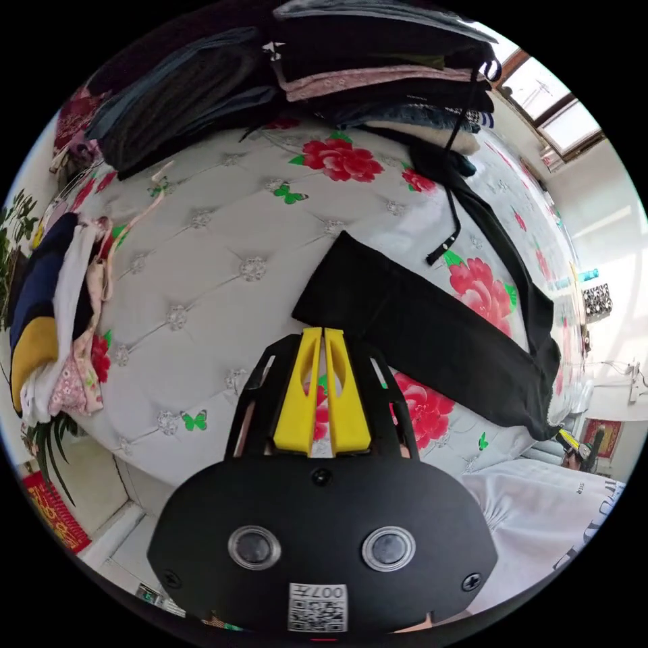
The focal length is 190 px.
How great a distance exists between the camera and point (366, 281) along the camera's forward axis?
22.9cm

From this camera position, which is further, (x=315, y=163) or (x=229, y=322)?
(x=315, y=163)

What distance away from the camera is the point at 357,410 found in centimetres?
7.1

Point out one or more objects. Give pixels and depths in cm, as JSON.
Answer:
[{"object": "pants", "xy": [433, 331], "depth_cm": 23.6}, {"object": "bed", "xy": [223, 269], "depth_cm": 20.6}]

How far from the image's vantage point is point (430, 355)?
0.232m

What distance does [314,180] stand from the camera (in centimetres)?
23.9

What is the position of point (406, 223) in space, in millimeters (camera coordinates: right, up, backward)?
(126, 162, -253)

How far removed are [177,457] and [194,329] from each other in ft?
0.573

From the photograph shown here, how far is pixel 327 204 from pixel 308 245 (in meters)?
0.076

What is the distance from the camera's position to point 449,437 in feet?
0.739

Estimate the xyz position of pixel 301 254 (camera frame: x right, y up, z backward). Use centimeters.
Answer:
(-2.9, 9.2, -22.3)

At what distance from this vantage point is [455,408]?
23.2 centimetres

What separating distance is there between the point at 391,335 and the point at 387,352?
0.067ft

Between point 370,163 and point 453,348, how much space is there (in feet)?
1.136

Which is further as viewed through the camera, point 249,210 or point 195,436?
point 249,210

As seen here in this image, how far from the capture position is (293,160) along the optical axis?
23.8 centimetres

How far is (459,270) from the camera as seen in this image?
26.0cm

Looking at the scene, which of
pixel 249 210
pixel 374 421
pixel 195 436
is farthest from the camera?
pixel 249 210
